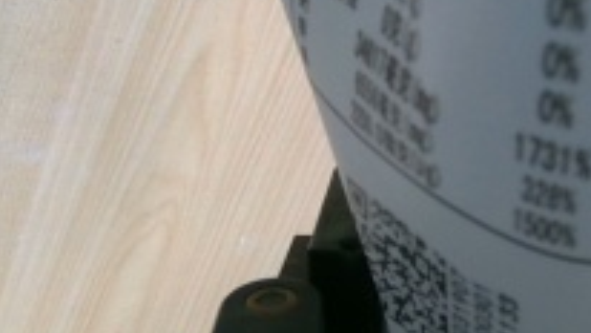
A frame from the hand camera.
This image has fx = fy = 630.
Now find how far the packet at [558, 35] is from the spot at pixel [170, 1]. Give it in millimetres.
212
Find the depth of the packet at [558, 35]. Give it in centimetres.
4.3
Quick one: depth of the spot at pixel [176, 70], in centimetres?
26.0
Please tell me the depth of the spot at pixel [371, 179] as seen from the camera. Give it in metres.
0.066
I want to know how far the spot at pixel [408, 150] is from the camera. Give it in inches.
2.3
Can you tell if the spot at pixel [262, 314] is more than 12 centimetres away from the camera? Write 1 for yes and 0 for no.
0
